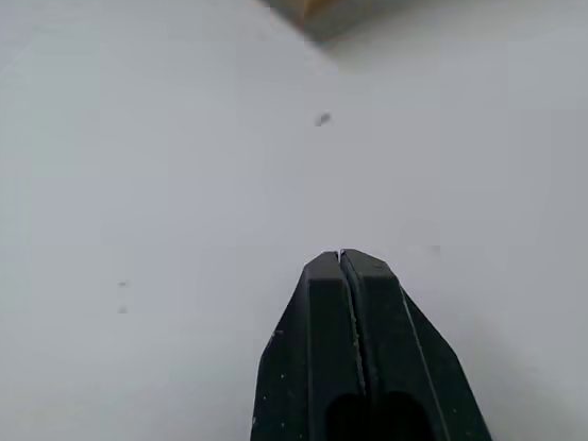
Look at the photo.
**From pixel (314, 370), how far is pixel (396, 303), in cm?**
From pixel (314, 370) to pixel (396, 303) it is 1.9 centimeters.

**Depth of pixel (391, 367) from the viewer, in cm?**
Pixel (391, 367) lies at roughly 6.0 centimeters from the camera.

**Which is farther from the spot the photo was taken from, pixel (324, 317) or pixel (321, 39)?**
In this photo, of pixel (324, 317) and pixel (321, 39), the more distant one is pixel (321, 39).

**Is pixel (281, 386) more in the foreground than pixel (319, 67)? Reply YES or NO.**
YES.

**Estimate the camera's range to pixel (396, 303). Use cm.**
Looking through the camera, pixel (396, 303) is about 6.9 centimeters away.

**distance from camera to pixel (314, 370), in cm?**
The scene depth at pixel (314, 370) is 6.1 centimeters.

